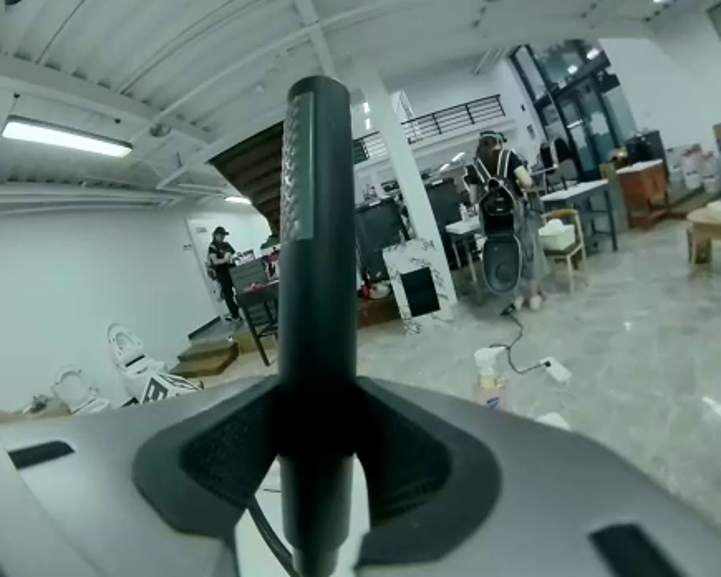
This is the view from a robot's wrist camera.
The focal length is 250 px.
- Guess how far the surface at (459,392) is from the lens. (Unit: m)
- 1.474 m
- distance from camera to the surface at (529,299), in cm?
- 201.7 cm
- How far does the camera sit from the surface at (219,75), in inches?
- 51.8 in
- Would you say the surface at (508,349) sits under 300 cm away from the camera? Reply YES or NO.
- YES
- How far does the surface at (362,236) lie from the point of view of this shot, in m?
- 2.821 m
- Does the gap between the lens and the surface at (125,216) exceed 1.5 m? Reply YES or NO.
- YES
